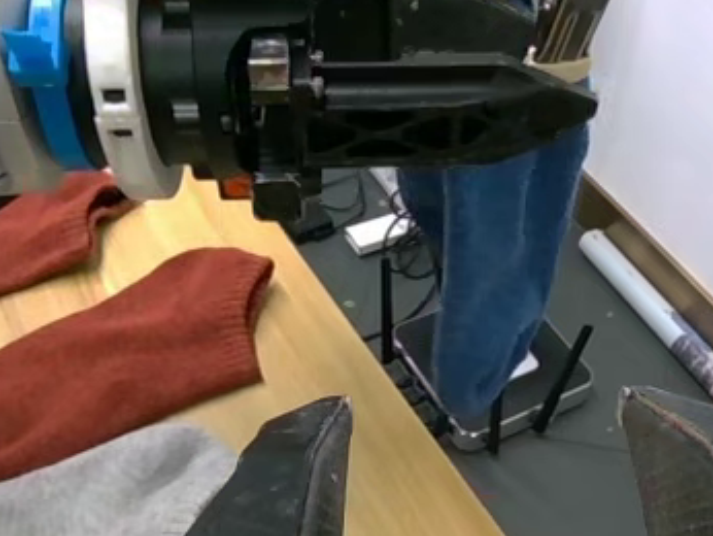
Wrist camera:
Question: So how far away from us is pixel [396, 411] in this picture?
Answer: 37.9 cm

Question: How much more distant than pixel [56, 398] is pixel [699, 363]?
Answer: 75.8 cm

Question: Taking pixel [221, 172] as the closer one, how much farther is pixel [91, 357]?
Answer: 16.8 cm

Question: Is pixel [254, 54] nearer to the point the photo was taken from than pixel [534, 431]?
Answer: Yes

